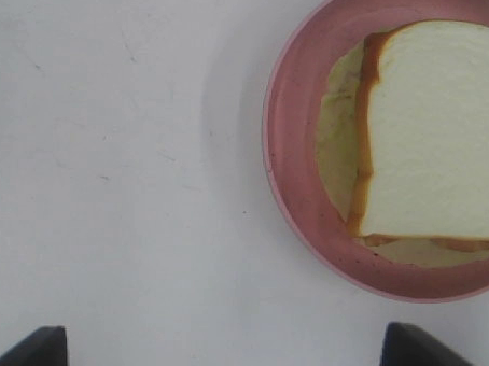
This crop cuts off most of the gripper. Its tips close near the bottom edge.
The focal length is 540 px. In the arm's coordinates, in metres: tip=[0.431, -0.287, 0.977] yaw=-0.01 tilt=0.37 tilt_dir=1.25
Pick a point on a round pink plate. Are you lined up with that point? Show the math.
Round pink plate: pixel (295, 149)
Going straight down, the gripper lands at: (173, 269)
Gap right in the image ~ 0.079 m
Gap up in the image ~ 0.080 m
Image right, in the arm's axes = (cos(yaw), sin(yaw)) = (cos(-0.01), sin(-0.01)) = (1.000, -0.010)
Image up, in the arm's axes = (-sin(yaw), cos(yaw)) = (0.010, 1.000)
Move = gap right * image right + gap up * image up = 0.079 * (1.000, -0.010) + 0.080 * (0.010, 1.000) = (0.080, 0.079) m
Target = tip + move = (0.431, -0.287) + (0.080, 0.079) = (0.511, -0.208) m
Distance to move = sqrt(0.080**2 + 0.079**2) = 0.112 m
Lined up (within 0.02 m)? 0.112 >= 0.02, so no
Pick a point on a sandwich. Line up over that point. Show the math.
Sandwich: pixel (444, 131)
Going straight down, the gripper lands at: (173, 269)
Gap right in the image ~ 0.161 m
Gap up in the image ~ 0.087 m
Image right, in the arm's axes = (cos(yaw), sin(yaw)) = (cos(-0.01), sin(-0.01)) = (1.000, -0.010)
Image up, in the arm's axes = (-sin(yaw), cos(yaw)) = (0.010, 1.000)
Move = gap right * image right + gap up * image up = 0.161 * (1.000, -0.010) + 0.087 * (0.010, 1.000) = (0.162, 0.085) m
Target = tip + move = (0.431, -0.287) + (0.162, 0.085) = (0.593, -0.202) m
Distance to move = sqrt(0.162**2 + 0.085**2) = 0.183 m
Lined up already (within 0.02 m)? 0.183 >= 0.02, so no
